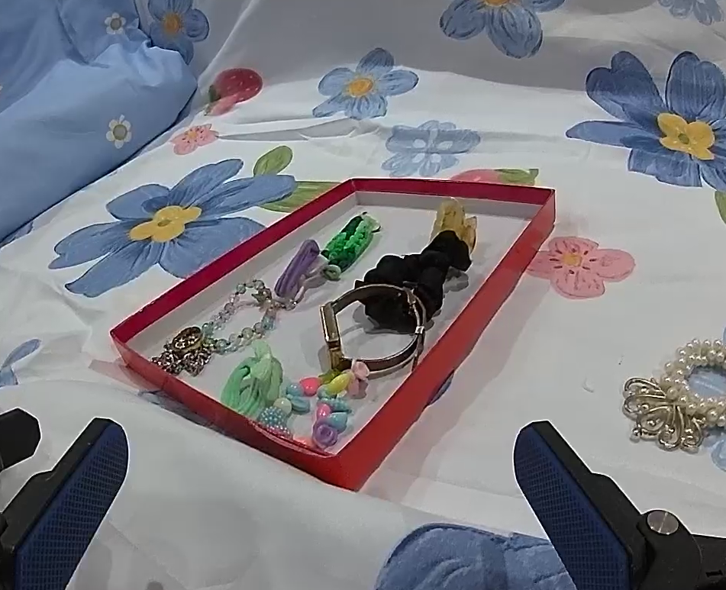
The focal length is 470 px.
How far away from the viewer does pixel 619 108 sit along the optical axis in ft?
1.573

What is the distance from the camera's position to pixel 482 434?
0.205 metres

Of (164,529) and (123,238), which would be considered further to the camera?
(123,238)

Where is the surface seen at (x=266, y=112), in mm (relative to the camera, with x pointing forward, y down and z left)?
(656, -274, 141)

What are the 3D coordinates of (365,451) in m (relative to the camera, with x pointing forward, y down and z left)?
(0.186, 0.064, -0.002)

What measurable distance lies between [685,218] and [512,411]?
0.253m

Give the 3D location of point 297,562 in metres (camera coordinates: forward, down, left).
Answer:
(0.140, 0.091, 0.020)

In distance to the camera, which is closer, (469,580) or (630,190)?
(469,580)

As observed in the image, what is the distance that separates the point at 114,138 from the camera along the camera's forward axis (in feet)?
2.079

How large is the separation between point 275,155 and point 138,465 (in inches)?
18.76

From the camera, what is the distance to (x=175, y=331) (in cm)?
32.2

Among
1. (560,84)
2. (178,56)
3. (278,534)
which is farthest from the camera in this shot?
(178,56)

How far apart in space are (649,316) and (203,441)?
0.258m

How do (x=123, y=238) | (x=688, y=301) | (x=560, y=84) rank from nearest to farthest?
(x=688, y=301), (x=123, y=238), (x=560, y=84)

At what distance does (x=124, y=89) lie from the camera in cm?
64.4

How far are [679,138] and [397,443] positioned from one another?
1.595ft

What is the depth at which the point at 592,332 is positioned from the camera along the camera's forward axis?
253 mm

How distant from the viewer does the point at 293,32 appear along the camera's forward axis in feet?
2.070

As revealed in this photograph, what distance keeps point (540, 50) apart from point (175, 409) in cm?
56.3

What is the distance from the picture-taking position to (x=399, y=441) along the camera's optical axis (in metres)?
0.207

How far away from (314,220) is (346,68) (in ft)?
1.059

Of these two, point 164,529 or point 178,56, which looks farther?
point 178,56

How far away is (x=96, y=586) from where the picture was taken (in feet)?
0.432
